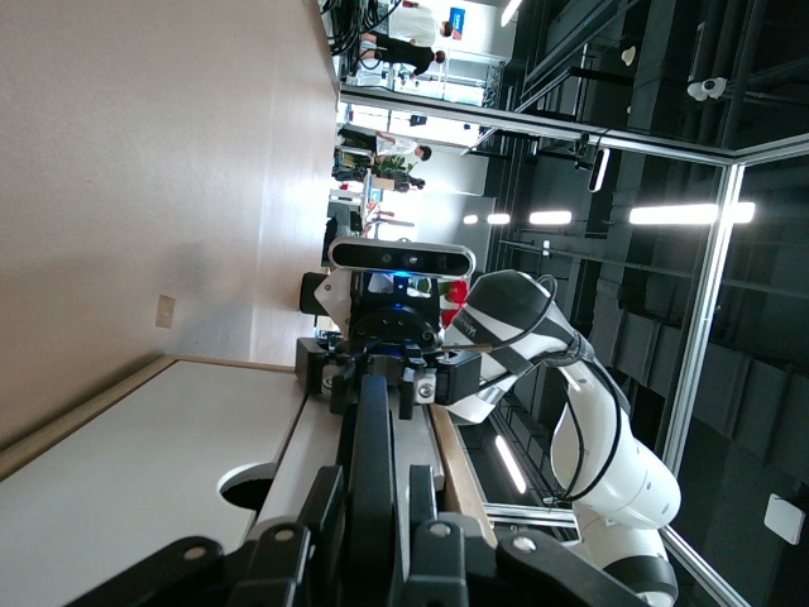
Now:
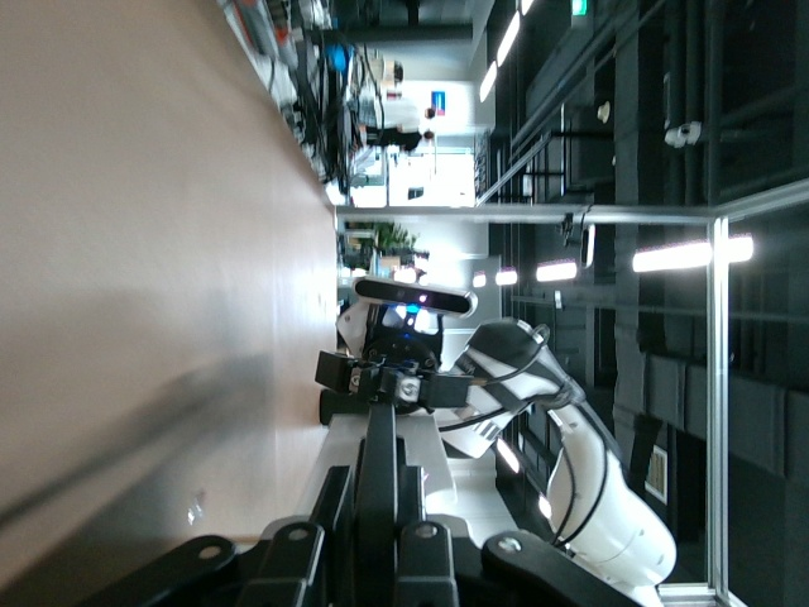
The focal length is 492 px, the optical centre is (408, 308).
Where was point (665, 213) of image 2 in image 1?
[683, 148]
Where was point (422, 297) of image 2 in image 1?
moved
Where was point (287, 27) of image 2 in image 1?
out of view
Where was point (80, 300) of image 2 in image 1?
out of view
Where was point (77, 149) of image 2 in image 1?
out of view
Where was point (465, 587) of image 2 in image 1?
on the gripper
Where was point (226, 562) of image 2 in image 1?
on the gripper
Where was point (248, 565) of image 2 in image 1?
on the gripper
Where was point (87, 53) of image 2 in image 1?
out of view
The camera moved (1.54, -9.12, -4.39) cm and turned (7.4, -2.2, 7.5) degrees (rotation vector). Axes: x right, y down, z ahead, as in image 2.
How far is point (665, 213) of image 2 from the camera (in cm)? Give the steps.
Same point in image 1: (683, 148)
Lens distortion: small
Without the rotation = (683, 148) rotated by (-7.4, 2.2, -7.5) degrees = (678, 178)
Shift in y = 178 - 213 = -35 px
Pixels from centre = 178 - 308 = -130 px
Depth = (focal length × move down - pixels from centre × move ahead) / shift = (492 × (-9.12) - (-130) × (-4.39)) / (-35) = (-4487.04 - 570.7) / (-35) = -5057.74 / (-35) = 144.5 cm
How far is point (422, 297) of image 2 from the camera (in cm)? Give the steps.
Same point in image 1: it moved, so can't triangulate
Estimated depth ≈ 38.0 cm
